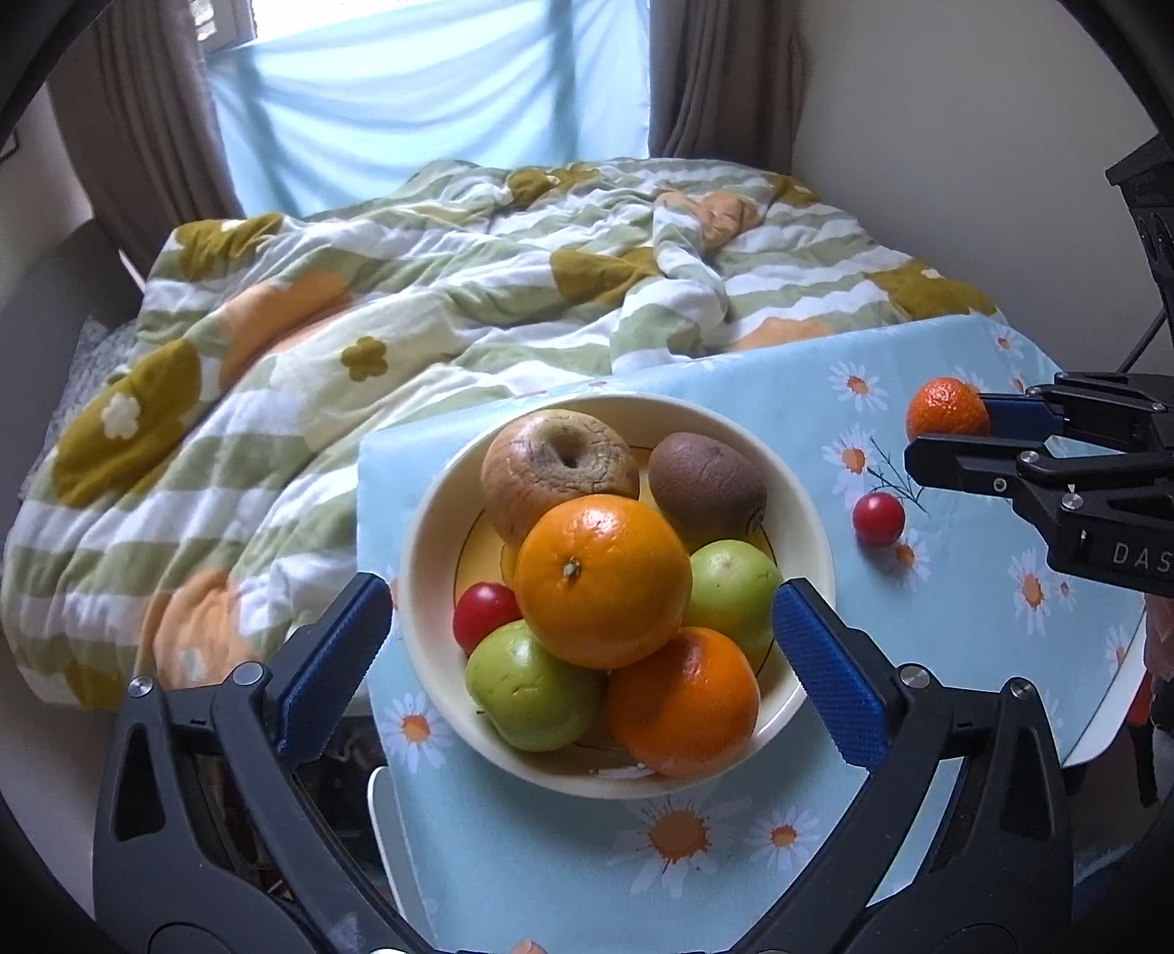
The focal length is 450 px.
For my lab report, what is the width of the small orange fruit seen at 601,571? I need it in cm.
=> approximately 5.4 cm
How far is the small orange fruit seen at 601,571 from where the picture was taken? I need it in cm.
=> approximately 12.7 cm
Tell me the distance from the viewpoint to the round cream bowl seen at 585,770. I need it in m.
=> approximately 0.144 m
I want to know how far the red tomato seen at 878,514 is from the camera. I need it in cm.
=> approximately 21.1 cm
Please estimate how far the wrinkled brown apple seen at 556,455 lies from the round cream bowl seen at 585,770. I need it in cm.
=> approximately 13.1 cm
